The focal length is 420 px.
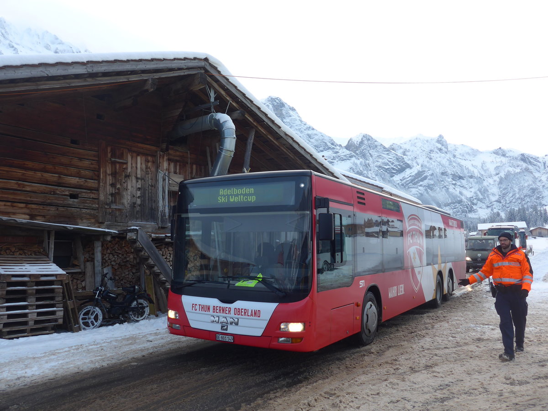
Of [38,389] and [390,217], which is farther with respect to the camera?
[390,217]

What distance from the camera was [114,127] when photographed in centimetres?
1245

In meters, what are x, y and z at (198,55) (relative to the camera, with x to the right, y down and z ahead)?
(-2.10, -4.17, 11.69)

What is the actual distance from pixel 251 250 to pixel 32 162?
25.2 feet

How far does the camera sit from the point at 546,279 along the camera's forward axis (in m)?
18.6

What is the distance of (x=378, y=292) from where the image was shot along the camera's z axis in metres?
7.84

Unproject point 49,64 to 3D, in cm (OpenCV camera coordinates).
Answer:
(-445, -279, 834)

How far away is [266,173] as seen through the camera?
19.9 feet

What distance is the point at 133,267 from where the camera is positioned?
1237cm

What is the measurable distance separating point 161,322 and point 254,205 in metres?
5.13

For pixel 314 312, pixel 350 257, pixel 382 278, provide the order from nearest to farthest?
1. pixel 314 312
2. pixel 350 257
3. pixel 382 278

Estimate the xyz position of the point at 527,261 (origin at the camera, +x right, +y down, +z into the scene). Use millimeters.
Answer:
(3947, 870, 6555)

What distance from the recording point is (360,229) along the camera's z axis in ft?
23.9

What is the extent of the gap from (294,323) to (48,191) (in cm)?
838

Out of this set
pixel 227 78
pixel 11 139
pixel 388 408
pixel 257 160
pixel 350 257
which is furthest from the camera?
pixel 257 160

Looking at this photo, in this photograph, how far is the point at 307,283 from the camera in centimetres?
553

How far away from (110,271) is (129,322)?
7.91 feet

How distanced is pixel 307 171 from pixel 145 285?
307 inches

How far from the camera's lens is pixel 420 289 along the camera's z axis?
1034cm

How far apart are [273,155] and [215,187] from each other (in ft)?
32.7

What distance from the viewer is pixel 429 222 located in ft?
38.4

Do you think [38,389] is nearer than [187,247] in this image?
Yes

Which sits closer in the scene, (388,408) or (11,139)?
(388,408)
